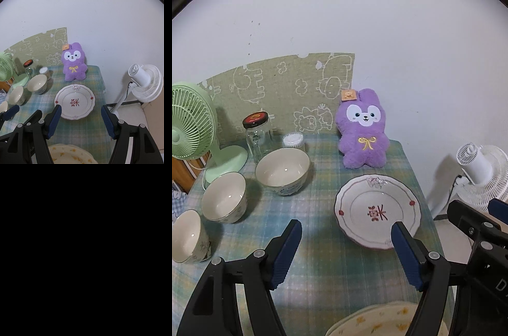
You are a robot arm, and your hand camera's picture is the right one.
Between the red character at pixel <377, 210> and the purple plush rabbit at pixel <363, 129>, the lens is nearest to the red character.
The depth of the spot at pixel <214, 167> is 38.7 centimeters.
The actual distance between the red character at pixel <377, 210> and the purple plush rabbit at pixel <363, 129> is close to 19.4 centimeters.
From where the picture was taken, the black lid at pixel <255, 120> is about 33.7 centimeters away.
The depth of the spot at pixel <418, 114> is 46.8 centimeters.
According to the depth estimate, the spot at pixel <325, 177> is 39.1 centimeters from the camera.
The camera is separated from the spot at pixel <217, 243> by 24.1 centimeters.
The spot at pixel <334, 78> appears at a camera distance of 39.7 centimeters.
